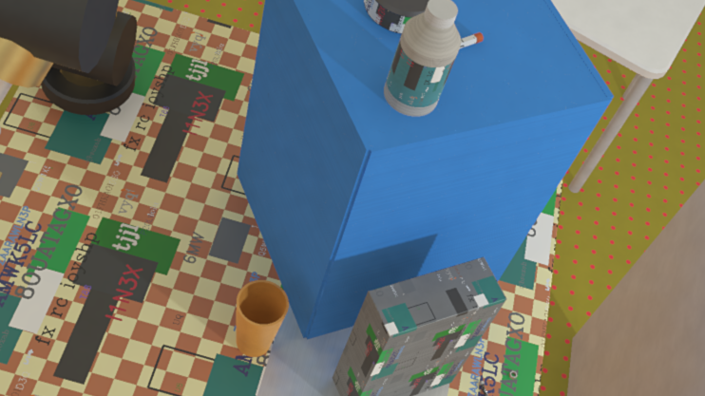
Q: In this picture, how far from the camera is the spot at (280, 268)? Roughly is fine. Tell me briefly.
A: Roughly 5 ft from the viewpoint.
Q: the camera and the spot at (29, 127) more than 7.2 ft apart?
A: No.
Q: depth of the box at pixel (416, 334)
Roughly is fine. Tell me briefly.
A: 4 ft or so.
